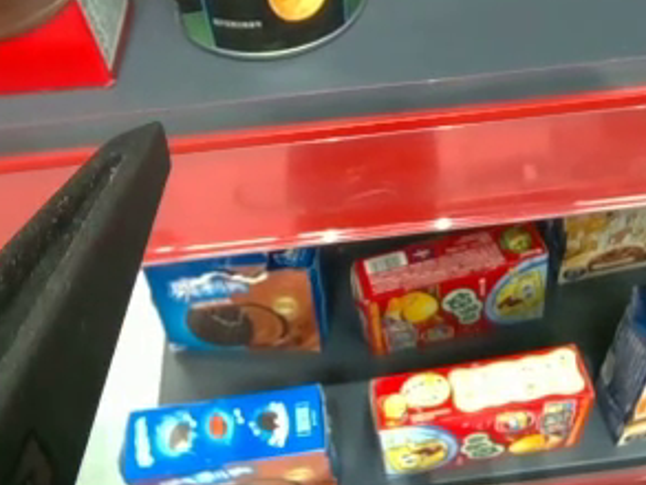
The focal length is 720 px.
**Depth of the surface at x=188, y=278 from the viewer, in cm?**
Maybe 58.1 cm.

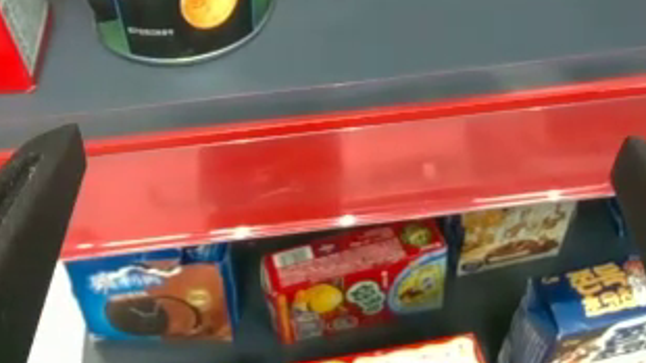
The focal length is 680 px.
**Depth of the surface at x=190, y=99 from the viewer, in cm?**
Maybe 22.4 cm.

